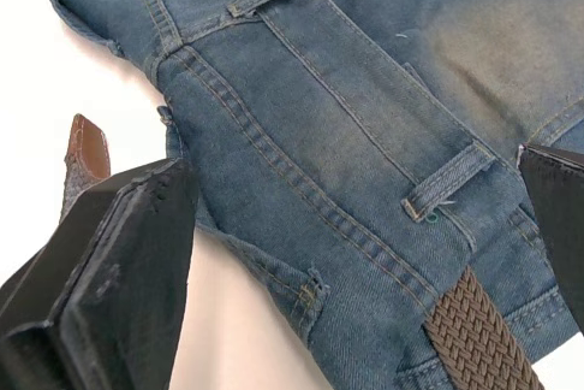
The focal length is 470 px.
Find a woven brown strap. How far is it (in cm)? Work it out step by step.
Location: (495, 379)
Edge pixels: (453, 383), (519, 345)
Size in the image = sqrt((519 - 453)^2 + (383 - 345)^2) = 76 px
Physical size: about 3.1 cm
Depth = focal length * physical size / size in the image = 470 * 3.1 / 76 = 19.2 cm
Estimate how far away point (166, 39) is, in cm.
25.9
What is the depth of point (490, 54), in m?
0.29
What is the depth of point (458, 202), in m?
0.22
